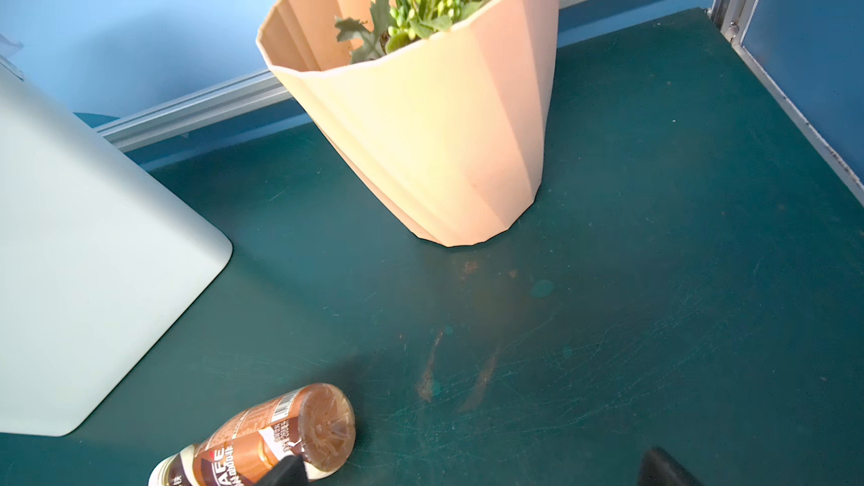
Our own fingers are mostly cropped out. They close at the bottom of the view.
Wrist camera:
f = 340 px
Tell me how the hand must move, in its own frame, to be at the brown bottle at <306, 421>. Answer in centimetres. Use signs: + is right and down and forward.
-9.5, 8.2, 9.3

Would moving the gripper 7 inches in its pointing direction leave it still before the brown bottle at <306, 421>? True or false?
false

